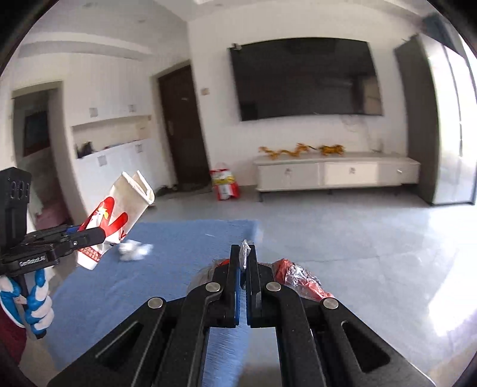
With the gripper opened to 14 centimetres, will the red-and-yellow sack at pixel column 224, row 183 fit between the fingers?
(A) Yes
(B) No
B
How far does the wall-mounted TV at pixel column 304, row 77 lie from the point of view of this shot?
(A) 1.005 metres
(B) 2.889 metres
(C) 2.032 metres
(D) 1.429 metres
D
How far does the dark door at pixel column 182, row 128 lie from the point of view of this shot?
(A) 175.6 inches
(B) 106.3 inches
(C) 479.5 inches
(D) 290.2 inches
B
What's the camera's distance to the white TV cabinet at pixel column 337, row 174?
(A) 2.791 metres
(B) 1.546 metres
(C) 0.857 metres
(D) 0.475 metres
B
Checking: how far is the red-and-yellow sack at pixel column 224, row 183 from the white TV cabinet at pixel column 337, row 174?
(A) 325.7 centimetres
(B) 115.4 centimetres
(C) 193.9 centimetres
B
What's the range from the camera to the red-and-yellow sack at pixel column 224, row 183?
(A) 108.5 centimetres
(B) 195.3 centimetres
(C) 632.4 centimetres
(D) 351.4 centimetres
B
